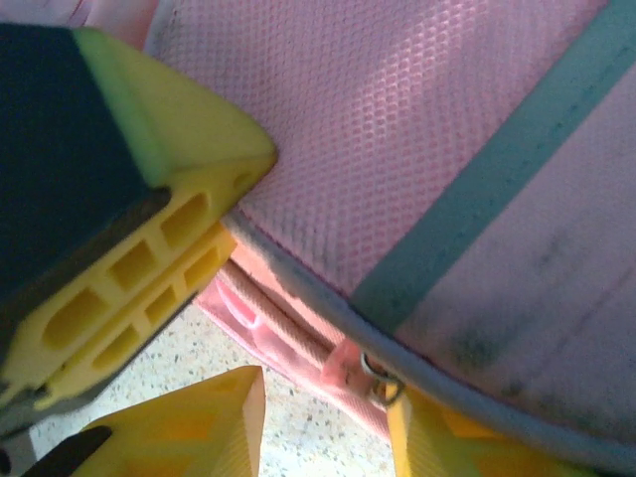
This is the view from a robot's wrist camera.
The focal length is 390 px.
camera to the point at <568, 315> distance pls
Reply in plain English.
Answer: Looks like 6.5 cm.
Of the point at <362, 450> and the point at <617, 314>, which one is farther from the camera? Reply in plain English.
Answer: The more distant is the point at <362, 450>.
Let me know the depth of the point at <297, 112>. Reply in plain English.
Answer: Estimated at 8.3 cm.
